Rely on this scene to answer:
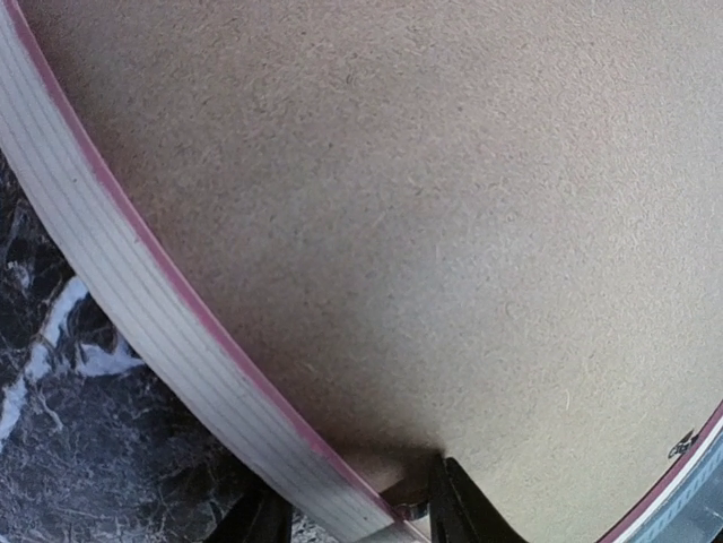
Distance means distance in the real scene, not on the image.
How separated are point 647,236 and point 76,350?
6.22 inches

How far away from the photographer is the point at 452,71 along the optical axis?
0.230 feet

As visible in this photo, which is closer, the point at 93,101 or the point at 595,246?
the point at 93,101

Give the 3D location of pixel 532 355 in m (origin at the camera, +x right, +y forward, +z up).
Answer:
(0.046, 0.090, -0.021)

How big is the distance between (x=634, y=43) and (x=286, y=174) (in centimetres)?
10.6

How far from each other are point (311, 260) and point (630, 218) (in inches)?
3.48

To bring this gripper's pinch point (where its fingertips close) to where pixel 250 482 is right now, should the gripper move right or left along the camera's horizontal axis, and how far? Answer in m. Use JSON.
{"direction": "left", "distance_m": 0.030}

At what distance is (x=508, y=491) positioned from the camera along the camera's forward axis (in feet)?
0.333

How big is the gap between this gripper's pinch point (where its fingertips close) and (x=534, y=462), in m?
0.054

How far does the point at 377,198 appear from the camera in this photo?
2.89 inches

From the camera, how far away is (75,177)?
2.22 inches

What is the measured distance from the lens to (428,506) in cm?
9.6

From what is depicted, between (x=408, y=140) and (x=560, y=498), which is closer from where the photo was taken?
(x=408, y=140)

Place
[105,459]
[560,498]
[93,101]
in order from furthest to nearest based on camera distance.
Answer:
[560,498] > [105,459] > [93,101]

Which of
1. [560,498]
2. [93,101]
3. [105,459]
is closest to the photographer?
[93,101]

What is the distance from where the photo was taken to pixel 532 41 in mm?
72

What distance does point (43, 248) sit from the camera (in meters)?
0.069

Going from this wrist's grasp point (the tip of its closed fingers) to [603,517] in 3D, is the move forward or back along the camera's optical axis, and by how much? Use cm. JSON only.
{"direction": "forward", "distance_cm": 3.1}

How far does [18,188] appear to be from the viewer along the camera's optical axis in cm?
6.5

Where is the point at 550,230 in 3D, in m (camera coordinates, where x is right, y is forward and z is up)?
(0.047, 0.083, 0.010)

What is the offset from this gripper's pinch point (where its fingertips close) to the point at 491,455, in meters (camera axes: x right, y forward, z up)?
(0.037, 0.003, 0.003)

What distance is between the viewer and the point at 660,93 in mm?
83

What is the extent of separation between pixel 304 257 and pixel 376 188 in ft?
0.063

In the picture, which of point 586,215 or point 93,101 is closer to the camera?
point 93,101

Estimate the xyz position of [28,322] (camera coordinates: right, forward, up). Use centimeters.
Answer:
(-7.9, 7.1, -1.2)

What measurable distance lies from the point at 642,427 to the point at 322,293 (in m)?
0.136

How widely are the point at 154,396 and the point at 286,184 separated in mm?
60
